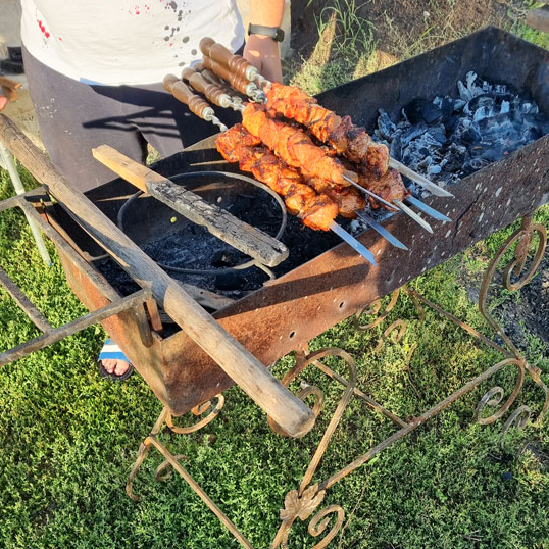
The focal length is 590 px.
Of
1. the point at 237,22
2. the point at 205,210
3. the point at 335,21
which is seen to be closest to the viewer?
the point at 205,210

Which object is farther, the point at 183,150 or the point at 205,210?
the point at 183,150

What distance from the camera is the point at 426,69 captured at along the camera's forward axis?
3.49 metres

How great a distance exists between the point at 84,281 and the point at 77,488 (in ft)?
5.73

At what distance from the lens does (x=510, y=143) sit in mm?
3222

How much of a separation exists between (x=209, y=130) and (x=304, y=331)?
4.64 feet

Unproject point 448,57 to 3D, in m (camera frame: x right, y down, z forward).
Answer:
(1.08, -1.34, 3.57)

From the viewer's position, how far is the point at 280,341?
2.22 metres

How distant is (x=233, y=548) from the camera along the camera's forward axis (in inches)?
126

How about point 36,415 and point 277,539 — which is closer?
point 277,539

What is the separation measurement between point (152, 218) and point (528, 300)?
305 cm

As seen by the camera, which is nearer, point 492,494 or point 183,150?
point 183,150

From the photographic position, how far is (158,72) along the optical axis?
9.10 ft

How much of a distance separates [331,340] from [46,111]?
91.5 inches

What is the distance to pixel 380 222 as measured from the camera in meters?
2.17

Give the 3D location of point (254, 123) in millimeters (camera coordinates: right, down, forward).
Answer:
(-84, -639, 2475)

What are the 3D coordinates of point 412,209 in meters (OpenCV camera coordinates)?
(0.55, -0.26, 2.31)

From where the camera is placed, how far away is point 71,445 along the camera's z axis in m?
3.58

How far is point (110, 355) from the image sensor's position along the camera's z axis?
3.67 meters

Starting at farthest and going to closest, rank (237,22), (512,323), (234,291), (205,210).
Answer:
(512,323)
(237,22)
(234,291)
(205,210)

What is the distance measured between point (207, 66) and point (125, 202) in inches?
28.5

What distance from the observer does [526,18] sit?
560 centimetres

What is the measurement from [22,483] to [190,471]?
3.14 feet
